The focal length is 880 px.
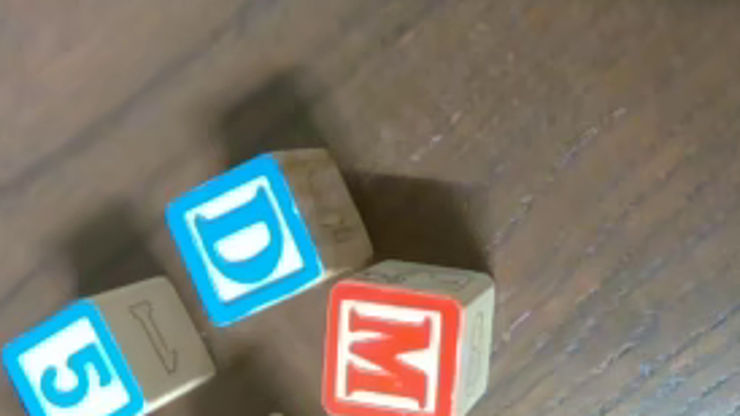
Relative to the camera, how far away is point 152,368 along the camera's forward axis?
22.5 centimetres

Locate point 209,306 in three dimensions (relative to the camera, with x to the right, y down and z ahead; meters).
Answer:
(-0.034, 0.022, 0.208)

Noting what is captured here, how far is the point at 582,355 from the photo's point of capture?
20.6cm

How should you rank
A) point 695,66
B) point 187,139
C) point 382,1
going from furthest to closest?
point 187,139 → point 382,1 → point 695,66

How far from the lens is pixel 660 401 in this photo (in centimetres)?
20.0

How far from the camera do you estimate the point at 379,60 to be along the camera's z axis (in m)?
0.218

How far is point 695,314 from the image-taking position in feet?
0.638

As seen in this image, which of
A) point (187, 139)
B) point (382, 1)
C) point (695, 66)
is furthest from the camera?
point (187, 139)

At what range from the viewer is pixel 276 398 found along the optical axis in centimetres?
23.8

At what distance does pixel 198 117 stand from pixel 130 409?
7.4 cm

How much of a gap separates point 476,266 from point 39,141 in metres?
0.126

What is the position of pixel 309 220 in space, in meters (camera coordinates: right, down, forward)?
(-0.012, 0.003, 0.199)

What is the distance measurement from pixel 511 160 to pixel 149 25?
0.103 metres

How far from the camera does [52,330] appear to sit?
0.224 metres

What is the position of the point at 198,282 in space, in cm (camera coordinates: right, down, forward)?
(-3.7, 1.6, 20.8)

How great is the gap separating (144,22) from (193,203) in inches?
2.44

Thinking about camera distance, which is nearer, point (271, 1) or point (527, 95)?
point (527, 95)

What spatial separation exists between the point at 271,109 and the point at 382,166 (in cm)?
3.3

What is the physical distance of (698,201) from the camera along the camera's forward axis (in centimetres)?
19.2

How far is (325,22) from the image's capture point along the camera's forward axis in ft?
0.732

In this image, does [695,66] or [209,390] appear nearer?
[695,66]

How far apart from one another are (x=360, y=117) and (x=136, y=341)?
0.248 ft
